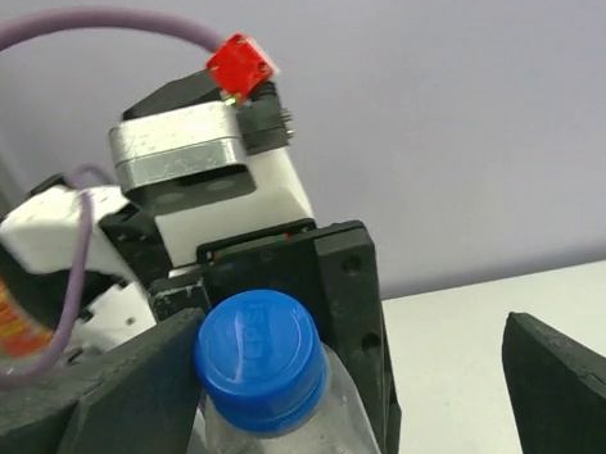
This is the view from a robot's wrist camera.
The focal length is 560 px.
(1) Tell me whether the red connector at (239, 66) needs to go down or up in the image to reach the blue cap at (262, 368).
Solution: Down.
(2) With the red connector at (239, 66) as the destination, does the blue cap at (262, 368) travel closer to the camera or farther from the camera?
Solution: Farther.
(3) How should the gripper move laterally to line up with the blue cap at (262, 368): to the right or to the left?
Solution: Left.
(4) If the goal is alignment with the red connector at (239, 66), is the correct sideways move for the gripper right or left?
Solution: Left.
